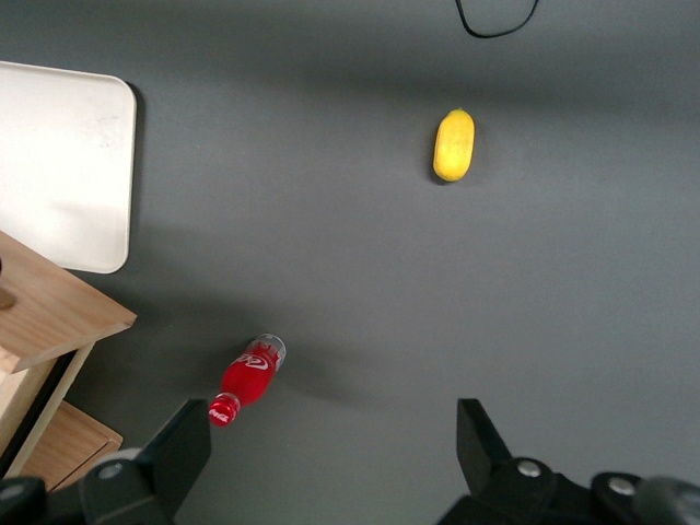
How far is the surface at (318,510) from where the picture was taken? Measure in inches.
25.6 inches, roughly.
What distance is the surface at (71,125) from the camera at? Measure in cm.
57.5 centimeters or so.
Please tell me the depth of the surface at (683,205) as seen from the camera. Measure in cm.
It's about 57.0 centimeters away.
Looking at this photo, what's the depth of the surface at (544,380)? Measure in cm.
Around 61.0 centimeters.
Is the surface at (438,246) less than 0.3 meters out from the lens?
No
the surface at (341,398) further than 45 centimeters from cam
Yes
